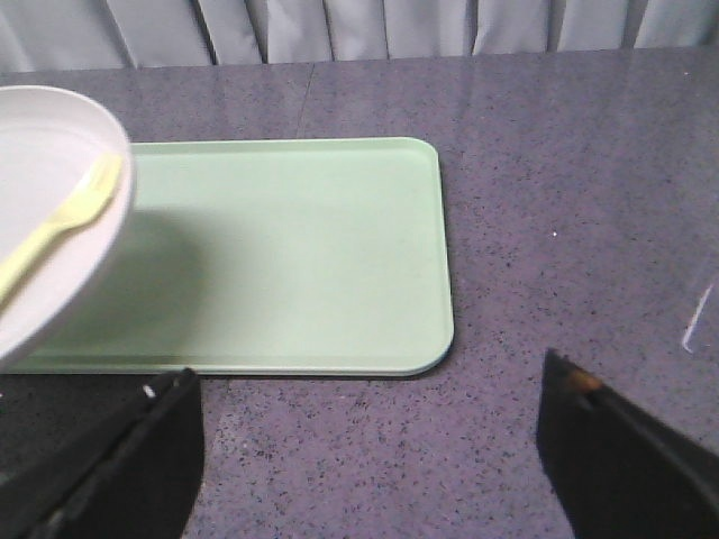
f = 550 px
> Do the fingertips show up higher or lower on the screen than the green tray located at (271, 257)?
Lower.
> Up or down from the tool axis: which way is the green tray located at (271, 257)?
down
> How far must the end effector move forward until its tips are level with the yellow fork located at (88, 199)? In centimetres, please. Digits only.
21.9
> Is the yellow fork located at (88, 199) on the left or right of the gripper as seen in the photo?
left
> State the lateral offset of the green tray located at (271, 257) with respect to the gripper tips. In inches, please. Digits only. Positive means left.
+2.8
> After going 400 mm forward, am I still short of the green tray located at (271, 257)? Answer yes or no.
No.
